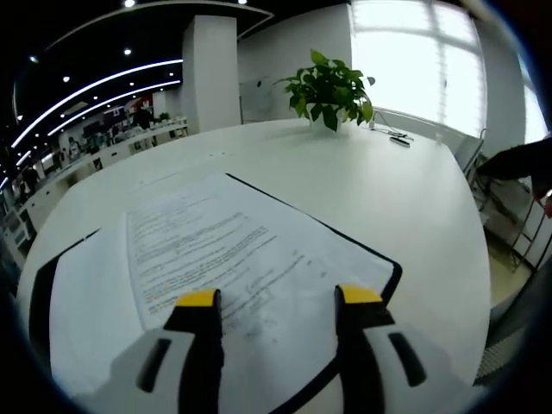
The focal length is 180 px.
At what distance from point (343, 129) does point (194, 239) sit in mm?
903

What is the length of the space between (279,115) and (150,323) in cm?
312.8

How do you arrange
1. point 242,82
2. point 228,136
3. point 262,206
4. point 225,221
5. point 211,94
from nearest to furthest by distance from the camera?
point 225,221, point 262,206, point 228,136, point 211,94, point 242,82

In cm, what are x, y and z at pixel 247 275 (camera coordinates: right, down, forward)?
(-2.3, 5.3, 13.2)

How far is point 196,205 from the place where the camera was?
22.4cm

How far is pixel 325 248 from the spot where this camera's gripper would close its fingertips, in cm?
5.7

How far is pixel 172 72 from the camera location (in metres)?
4.151

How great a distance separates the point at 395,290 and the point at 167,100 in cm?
734.4

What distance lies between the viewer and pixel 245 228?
0.598ft

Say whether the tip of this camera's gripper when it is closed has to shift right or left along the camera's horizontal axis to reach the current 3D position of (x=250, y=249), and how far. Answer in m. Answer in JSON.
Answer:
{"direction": "left", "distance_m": 0.028}

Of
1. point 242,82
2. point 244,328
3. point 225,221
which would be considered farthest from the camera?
point 242,82

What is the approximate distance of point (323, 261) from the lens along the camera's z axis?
0.140 metres

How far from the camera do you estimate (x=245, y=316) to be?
10.2cm

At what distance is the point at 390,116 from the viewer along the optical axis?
1632 millimetres

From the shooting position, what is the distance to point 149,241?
6.37 inches

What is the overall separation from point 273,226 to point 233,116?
296.1 centimetres

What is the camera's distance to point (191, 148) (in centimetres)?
56.9

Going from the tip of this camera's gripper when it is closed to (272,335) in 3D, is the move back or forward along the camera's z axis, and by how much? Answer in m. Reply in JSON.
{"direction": "back", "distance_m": 0.025}

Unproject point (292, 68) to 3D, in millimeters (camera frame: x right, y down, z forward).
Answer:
(235, -2182, 2246)

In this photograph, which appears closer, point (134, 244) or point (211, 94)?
point (134, 244)

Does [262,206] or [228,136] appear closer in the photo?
[262,206]

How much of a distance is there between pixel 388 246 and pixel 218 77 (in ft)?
9.747

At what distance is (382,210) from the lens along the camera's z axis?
21.9 centimetres

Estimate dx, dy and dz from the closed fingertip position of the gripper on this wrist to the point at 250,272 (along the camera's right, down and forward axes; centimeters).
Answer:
(-2.5, -0.7, 2.0)

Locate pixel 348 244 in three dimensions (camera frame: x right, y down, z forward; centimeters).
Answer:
(6.4, 3.4, 15.4)

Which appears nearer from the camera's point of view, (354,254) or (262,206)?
(354,254)

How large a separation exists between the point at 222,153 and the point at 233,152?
0.031 metres
